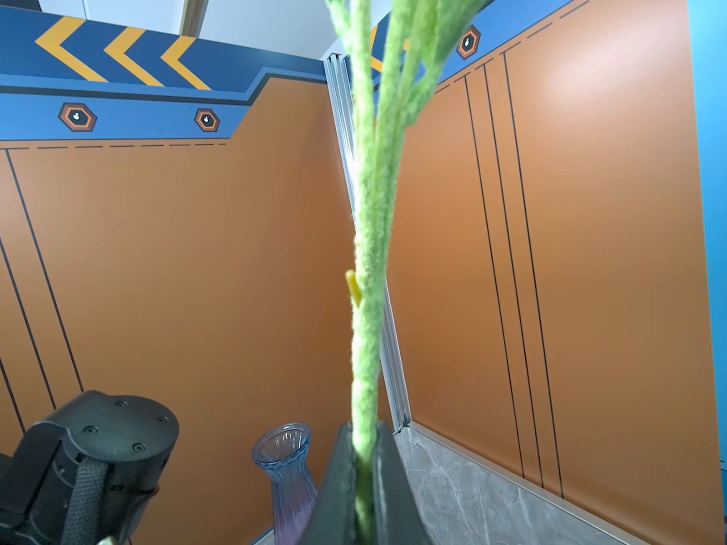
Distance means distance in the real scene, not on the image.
Query: Find the distance between point (31, 152) and point (441, 339).
Result: 82.0 centimetres.
Query: depth check: point (347, 81) vs point (573, 268), which is farther
Result: Point (347, 81).
Query: Taking depth into account, what's the distance between point (316, 117) and point (366, 481)?
Result: 81.0 centimetres.
Query: closer one? point (31, 152) / point (441, 339)
Result: Point (31, 152).
Query: Measure the straight-line distance from point (520, 243) to point (347, 81).
Result: 56.9 centimetres.
